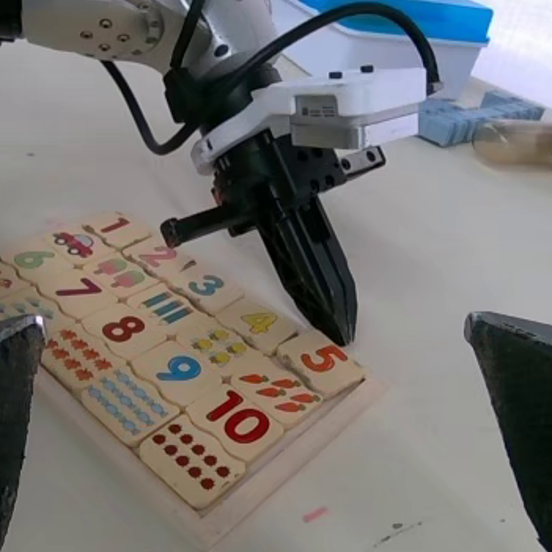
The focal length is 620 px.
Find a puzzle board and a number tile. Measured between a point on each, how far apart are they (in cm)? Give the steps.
Puzzle board: pixel (198, 389), depth ~ 26.9 cm
Number tile: pixel (320, 362), depth ~ 29.1 cm
Difference in the image plane ~ 5.8 cm
Depth difference = 29.1 - 26.9 = 2.2 cm
Distance = sqrt(difference in the image plane**2 + depth difference**2) = sqrt(5.8**2 + 2.2**2) = 6.2 cm
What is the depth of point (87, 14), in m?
0.272
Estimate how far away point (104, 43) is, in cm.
28.8
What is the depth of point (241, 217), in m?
0.296
